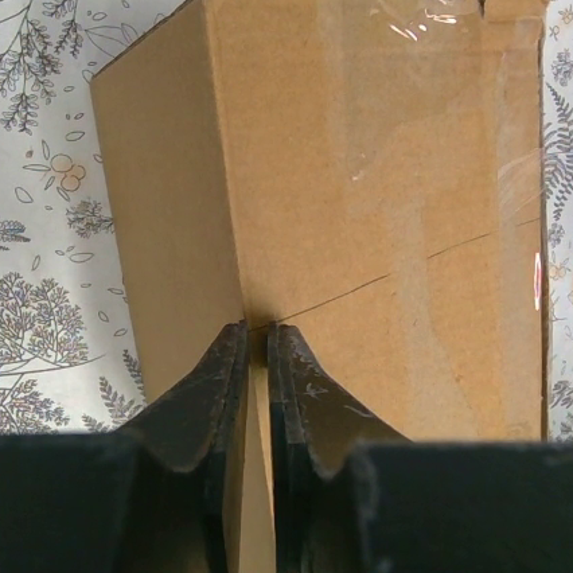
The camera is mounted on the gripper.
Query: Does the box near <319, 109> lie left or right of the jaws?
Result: To center on the box near <319, 109>, the arm must translate right.
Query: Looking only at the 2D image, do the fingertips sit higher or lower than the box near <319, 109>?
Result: The fingertips are lower in the 2D image.
